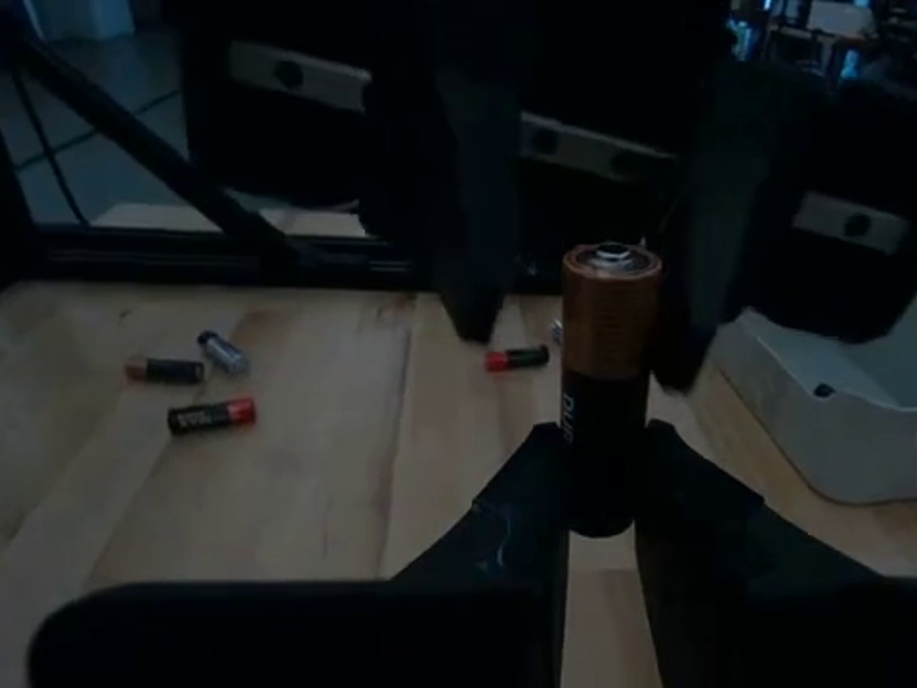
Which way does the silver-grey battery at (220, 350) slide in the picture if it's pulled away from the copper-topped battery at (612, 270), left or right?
Left.
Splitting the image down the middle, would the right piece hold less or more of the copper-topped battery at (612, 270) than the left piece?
More.
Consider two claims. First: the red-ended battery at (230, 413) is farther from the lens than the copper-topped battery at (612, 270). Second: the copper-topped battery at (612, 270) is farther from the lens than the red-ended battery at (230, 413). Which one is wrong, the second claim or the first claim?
The second claim.
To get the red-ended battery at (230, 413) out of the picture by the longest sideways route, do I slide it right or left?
Right.
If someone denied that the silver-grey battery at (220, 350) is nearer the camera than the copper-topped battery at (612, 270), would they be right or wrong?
Right.
